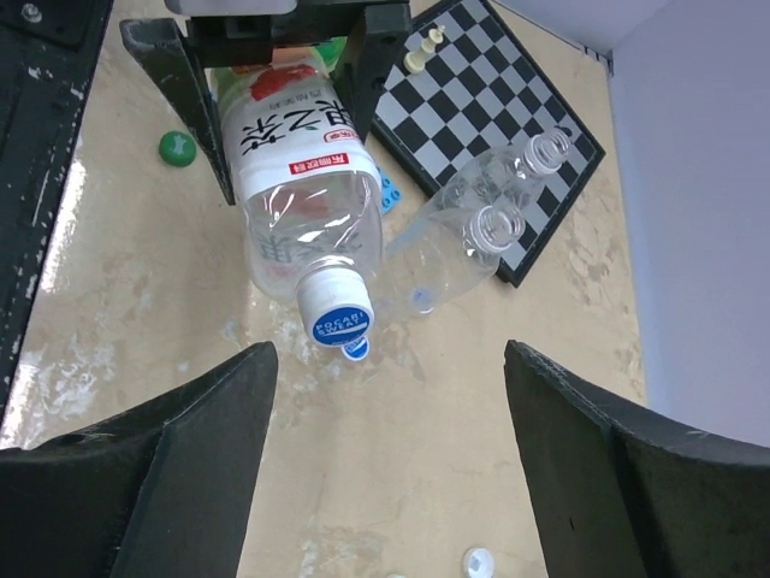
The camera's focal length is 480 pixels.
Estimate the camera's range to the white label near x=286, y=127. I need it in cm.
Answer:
22.8 cm.
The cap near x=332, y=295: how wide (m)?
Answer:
0.029 m.
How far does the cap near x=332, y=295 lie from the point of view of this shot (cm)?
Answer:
19.1 cm.
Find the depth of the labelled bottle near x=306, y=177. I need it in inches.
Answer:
8.2 in.
